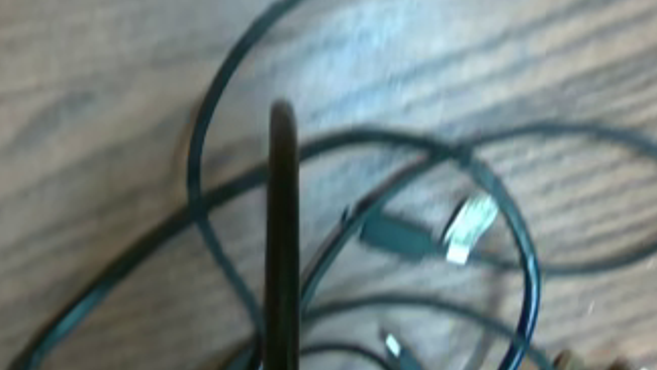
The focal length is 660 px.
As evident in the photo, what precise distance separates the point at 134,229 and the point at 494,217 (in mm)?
118

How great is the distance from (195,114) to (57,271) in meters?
0.068

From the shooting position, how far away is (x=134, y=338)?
21.2 centimetres

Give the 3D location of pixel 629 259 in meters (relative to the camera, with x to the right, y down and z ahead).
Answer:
(0.101, 0.025, 0.227)

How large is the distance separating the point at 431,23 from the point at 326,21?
0.111 ft

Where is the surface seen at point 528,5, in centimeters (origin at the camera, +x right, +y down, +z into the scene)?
(6.4, -5.8, 21.7)

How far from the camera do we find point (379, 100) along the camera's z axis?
214mm

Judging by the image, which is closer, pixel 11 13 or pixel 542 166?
pixel 11 13

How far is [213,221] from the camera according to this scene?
211mm

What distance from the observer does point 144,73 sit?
0.206m

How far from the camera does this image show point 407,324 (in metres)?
0.221

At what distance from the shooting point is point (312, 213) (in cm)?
21.4

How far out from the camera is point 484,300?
223 millimetres

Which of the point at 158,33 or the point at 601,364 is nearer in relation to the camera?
the point at 158,33

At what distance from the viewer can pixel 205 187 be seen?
210 millimetres

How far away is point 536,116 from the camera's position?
8.65 inches

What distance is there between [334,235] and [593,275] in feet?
0.292

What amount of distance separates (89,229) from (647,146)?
0.185m

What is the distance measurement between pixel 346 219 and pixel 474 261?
45 millimetres

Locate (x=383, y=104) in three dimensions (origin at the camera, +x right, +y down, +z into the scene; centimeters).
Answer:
(1.7, -2.6, 21.4)
